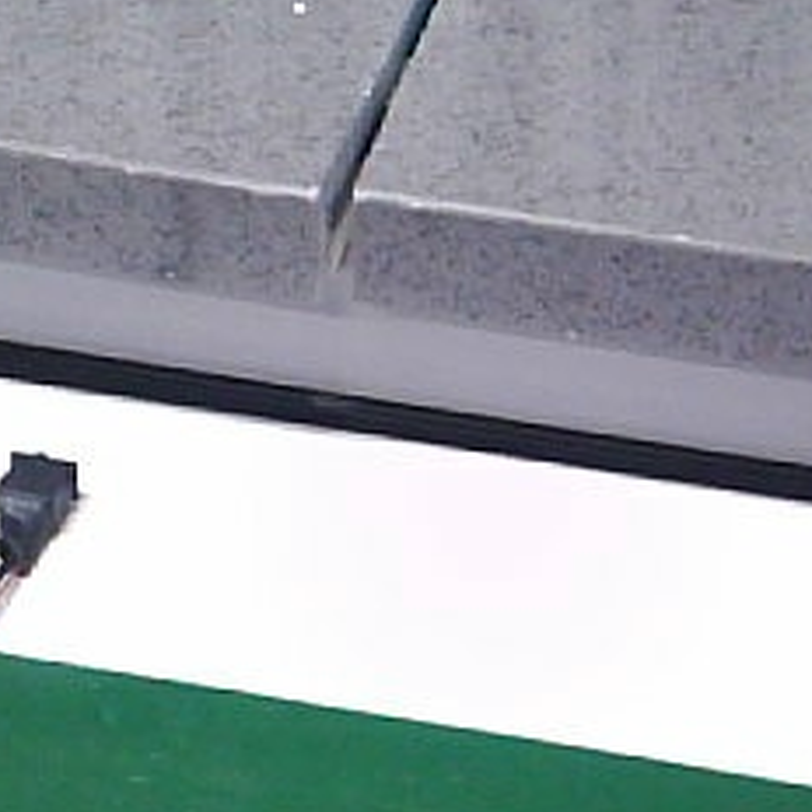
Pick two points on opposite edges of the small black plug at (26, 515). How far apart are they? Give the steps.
Actual size ≈ 3.7 cm
Endpoints: (1, 566), (54, 460)
Size in pixels = √((54 - 1)² + (566 - 460)²) = 119 px
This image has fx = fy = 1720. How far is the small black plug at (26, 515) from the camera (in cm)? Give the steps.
Depth = focal length · actual size / size in pixels = 1720 · 3.7 / 119 = 53.5 cm
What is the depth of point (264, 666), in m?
0.485
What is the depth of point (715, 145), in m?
0.522
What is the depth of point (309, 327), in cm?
54.2
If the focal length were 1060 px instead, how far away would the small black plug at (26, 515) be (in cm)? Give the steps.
Depth = focal length · actual size / size in pixels = 1060 · 3.7 / 119 = 33.0 cm
